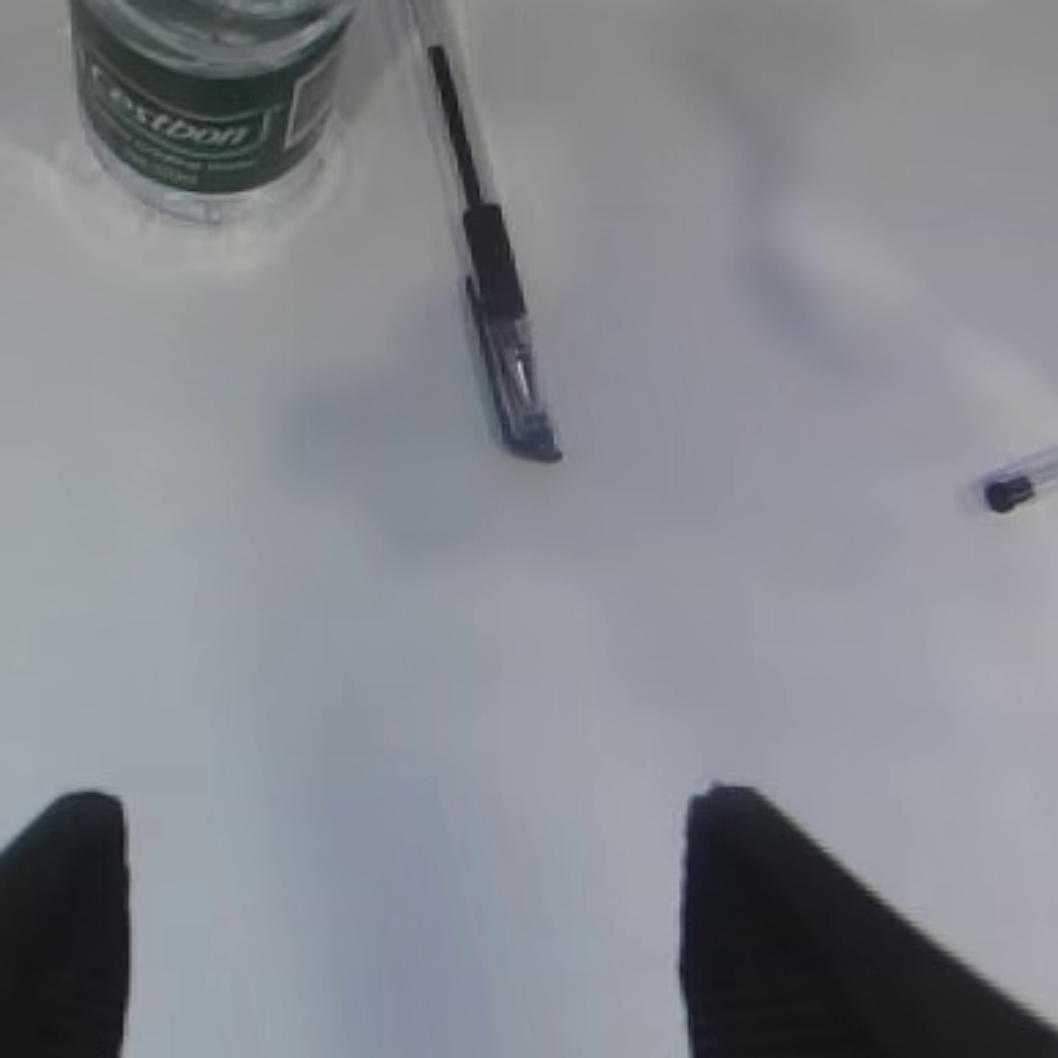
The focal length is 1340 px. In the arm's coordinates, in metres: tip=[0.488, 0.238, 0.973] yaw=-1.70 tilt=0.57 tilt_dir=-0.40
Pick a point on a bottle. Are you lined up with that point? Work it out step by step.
Bottle: at (206, 58)
Where the gripper would land: (251, 822)
Gap right in the picture ≈ -0.018 m
Gap up in the picture ≈ 0.145 m
Picture right, in the arm's axes = (cos(yaw), sin(yaw)) = (cos(-1.70), sin(-1.70)) = (-0.129, -0.992)
Picture up, in the arm's axes = (-sin(yaw), cos(yaw)) = (0.992, -0.129)
Move = gap right × picture right + gap up × picture up = -0.018 × (-0.129, -0.992) + 0.145 × (0.992, -0.129) = (0.146, -0.001) m
New position = tip + move = (0.488, 0.238) + (0.146, -0.001) = (0.634, 0.237) m
Length of the move = √(0.146² + (-0.001)²) = 0.146 m
Lined up (within 0.02 m)? 0.146 ≥ 0.02, so no
